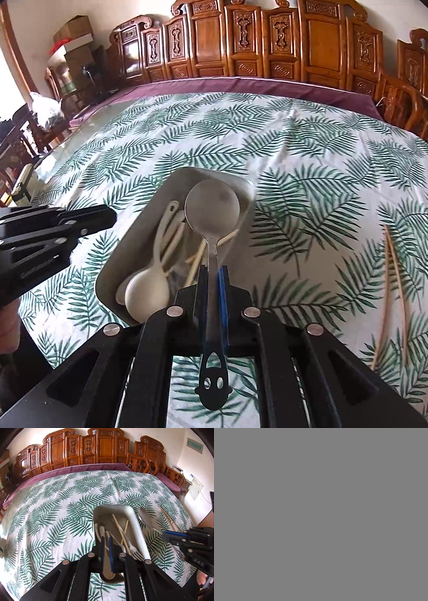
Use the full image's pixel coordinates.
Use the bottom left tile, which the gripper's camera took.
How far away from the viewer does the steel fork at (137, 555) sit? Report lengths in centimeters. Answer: 20.1 cm
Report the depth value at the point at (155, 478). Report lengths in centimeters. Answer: 59.0 cm
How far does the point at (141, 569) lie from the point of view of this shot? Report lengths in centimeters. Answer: 6.6 cm
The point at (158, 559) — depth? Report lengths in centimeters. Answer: 20.3 cm
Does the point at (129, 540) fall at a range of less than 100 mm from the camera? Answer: no
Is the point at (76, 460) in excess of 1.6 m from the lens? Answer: no
